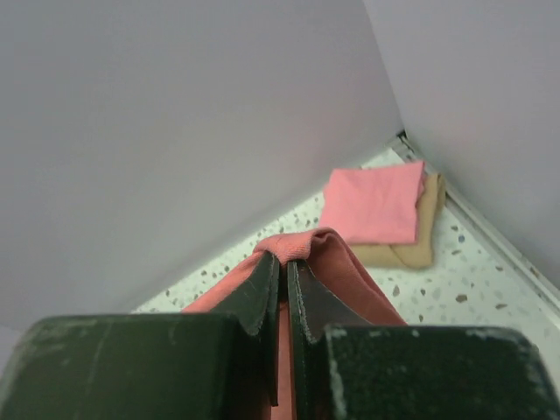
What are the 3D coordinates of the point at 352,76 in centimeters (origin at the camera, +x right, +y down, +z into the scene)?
(14.0, -29.9, 73.7)

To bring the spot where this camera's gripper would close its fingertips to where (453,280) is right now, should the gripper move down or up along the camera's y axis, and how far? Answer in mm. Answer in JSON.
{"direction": "down", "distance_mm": 100}

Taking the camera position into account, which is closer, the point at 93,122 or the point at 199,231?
the point at 93,122

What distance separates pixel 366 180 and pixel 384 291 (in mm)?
249

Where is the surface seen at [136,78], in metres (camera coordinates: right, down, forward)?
(-0.272, -0.247, 0.615)

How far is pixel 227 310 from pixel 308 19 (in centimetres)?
67.5

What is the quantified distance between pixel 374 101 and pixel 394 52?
15.1 cm

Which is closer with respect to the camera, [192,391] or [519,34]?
[192,391]

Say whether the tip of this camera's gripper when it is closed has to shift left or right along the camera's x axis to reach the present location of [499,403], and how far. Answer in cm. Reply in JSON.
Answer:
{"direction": "right", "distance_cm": 2.0}

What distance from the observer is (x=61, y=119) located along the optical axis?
0.624 m

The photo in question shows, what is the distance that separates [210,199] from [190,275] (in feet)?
0.810

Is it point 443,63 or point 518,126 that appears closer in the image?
point 518,126

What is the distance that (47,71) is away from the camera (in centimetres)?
56.8

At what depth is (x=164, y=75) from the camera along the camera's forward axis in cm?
62.7

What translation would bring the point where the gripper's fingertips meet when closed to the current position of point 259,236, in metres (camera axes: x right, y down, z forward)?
(-0.071, 0.038, 0.762)

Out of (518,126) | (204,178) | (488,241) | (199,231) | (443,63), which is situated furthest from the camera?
(199,231)

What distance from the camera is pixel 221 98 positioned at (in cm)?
68.6

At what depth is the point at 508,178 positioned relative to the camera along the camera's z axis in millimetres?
525

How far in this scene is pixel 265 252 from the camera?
0.138 m

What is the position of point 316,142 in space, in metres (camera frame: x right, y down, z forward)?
(0.070, -0.175, 0.825)

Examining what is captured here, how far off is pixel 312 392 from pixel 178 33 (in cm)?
66.5

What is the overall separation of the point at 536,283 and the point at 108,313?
1071mm

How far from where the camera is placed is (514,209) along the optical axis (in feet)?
1.854

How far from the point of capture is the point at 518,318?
0.541 m

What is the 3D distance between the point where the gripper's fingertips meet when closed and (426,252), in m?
0.548

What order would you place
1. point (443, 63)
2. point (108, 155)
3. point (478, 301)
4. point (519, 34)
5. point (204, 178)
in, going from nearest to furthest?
1. point (519, 34)
2. point (443, 63)
3. point (478, 301)
4. point (108, 155)
5. point (204, 178)

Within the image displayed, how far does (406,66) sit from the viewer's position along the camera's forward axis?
63.5 cm
